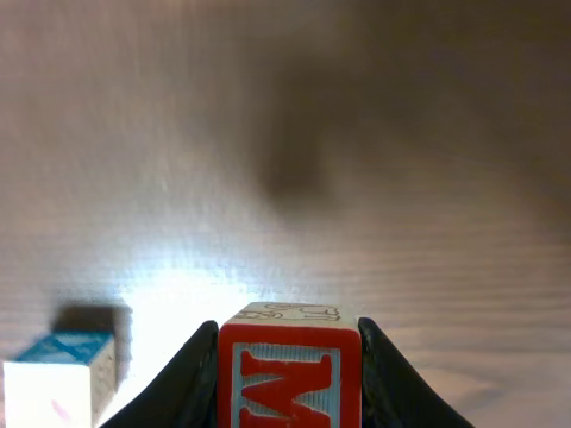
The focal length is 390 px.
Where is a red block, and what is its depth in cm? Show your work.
Pixel: (289, 385)
Edge pixels: (219, 364), (361, 364)
Apparent span = 361 − 219 = 142 px
Physical span ≈ 2.8 cm
Distance = focal length × physical span ÷ apparent span = 390 × 2.8 ÷ 142 = 7.7 cm
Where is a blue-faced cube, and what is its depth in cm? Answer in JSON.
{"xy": [62, 372], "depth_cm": 14.8}
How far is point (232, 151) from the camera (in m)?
0.170
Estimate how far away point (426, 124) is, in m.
0.173
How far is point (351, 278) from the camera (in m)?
0.179
